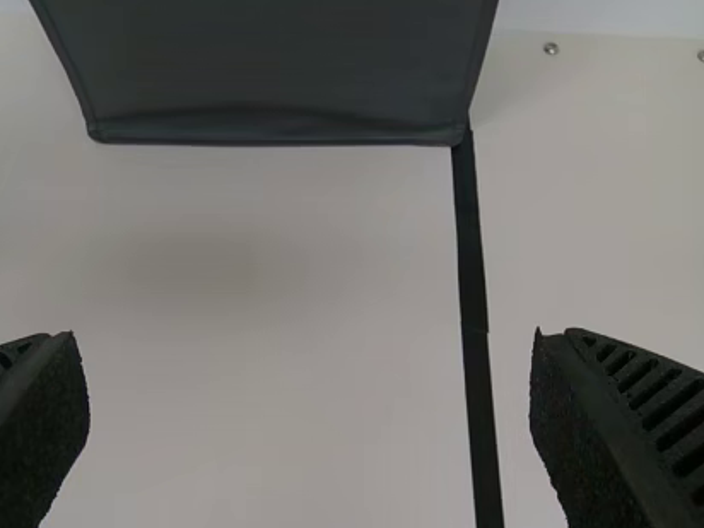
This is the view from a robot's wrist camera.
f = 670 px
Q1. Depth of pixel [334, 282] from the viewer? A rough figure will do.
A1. It's 19 in away.

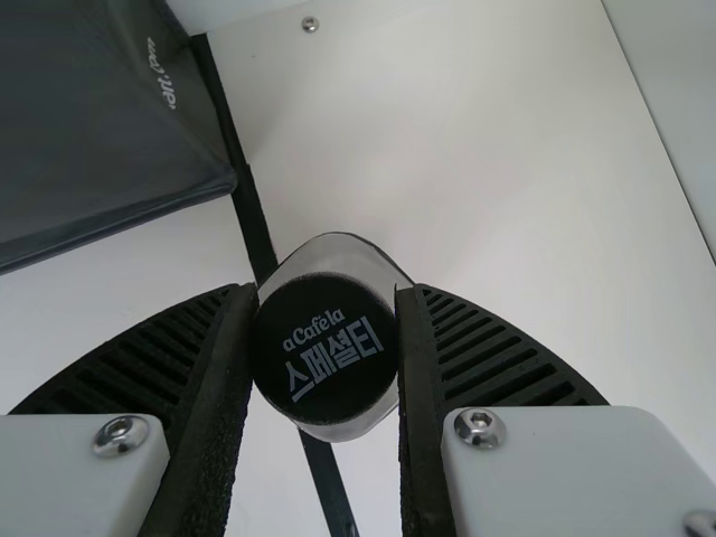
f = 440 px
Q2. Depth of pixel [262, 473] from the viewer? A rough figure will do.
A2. It's 12 in away.

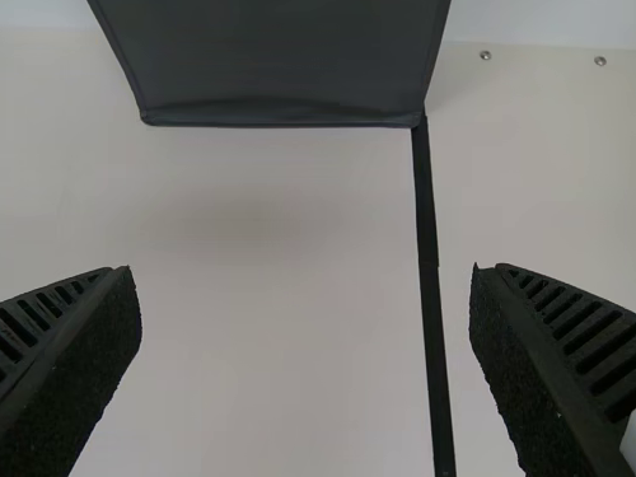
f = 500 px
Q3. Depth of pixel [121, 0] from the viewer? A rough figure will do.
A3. It's 16 in away.

